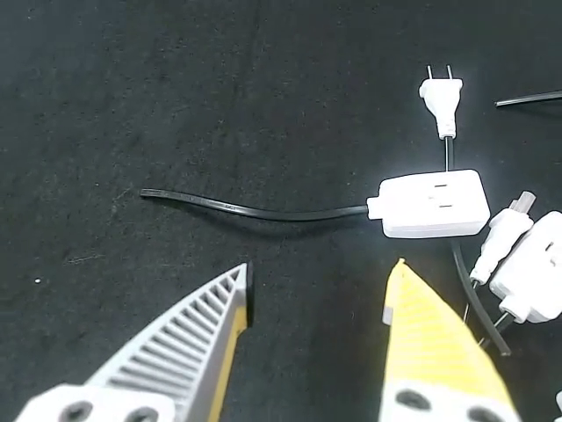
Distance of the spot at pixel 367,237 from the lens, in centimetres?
Around 21.6 centimetres.
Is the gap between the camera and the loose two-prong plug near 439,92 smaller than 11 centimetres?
No.
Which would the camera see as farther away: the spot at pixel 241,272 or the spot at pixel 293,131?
The spot at pixel 293,131.
